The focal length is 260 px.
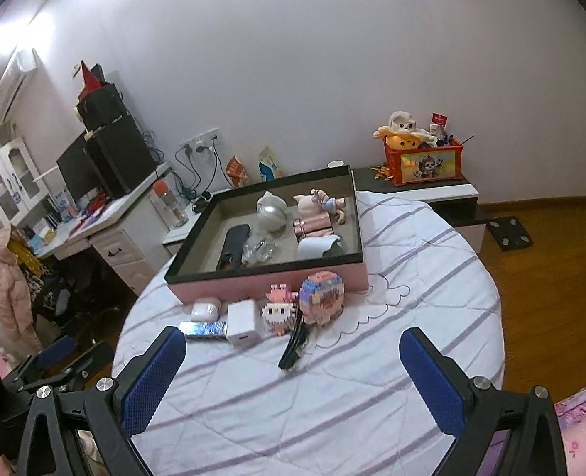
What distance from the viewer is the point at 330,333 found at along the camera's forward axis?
0.870 ft

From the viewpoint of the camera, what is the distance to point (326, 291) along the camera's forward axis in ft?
0.849

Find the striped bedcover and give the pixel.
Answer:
[296,408]

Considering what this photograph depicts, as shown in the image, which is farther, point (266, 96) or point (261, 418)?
point (266, 96)

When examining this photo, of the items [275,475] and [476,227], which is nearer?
[275,475]

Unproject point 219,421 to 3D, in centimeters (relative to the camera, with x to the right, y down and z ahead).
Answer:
(-7.8, 19.2, 21.1)

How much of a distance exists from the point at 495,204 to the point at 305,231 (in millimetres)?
1510

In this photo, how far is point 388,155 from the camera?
1031mm

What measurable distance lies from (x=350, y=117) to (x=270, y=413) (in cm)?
119.0

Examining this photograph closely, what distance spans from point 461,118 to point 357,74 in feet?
1.839

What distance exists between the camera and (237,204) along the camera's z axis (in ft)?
1.704

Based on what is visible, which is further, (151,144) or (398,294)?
(151,144)

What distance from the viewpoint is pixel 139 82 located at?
1.007 metres

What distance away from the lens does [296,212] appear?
471 millimetres

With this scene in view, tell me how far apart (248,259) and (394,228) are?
0.222 m

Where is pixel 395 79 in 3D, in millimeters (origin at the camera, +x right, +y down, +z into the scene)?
(459, -728, 934)

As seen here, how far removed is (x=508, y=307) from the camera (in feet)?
2.617

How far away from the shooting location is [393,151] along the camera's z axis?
3.077 feet
